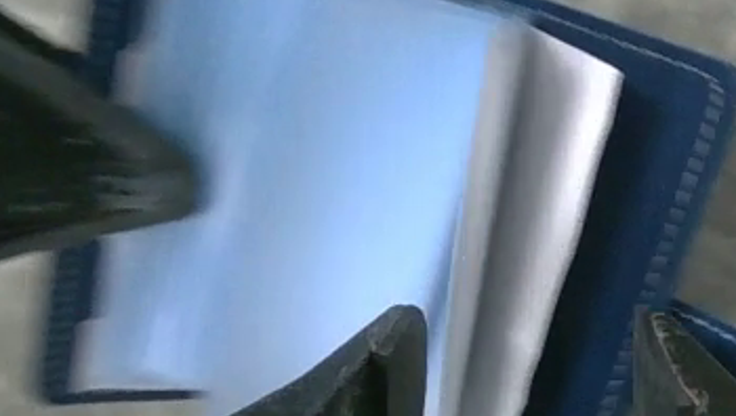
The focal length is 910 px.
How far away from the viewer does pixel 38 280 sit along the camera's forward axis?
0.955 feet

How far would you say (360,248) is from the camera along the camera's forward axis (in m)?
0.182

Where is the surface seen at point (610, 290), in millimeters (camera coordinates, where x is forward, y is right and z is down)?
(146, 40, 14)

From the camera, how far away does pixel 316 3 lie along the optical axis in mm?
170

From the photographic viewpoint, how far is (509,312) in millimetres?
153

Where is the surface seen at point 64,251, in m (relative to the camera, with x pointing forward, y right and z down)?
(0.190, -0.056, 0.008)

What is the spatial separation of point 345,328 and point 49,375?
2.34 inches

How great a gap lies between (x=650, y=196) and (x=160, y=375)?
0.109 m

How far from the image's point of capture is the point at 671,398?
0.097m

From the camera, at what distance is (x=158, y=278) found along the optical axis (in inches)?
7.56

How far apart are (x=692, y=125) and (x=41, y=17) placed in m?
0.198

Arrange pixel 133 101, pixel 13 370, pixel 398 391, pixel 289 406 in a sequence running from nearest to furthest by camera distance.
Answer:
pixel 289 406
pixel 398 391
pixel 133 101
pixel 13 370

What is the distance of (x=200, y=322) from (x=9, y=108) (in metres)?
0.054

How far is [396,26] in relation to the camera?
16.7cm

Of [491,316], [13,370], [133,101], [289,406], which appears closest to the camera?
[289,406]

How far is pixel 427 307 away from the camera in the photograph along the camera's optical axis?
173 mm

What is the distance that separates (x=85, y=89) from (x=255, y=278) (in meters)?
0.047

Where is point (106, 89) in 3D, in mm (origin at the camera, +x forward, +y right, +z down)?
(178, -46, -21)

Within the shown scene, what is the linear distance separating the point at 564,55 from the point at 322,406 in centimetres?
7.0

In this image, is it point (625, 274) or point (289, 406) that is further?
point (625, 274)

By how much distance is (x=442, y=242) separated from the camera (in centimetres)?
16.9

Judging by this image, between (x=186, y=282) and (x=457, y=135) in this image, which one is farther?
(x=186, y=282)

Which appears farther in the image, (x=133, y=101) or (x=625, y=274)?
(x=133, y=101)
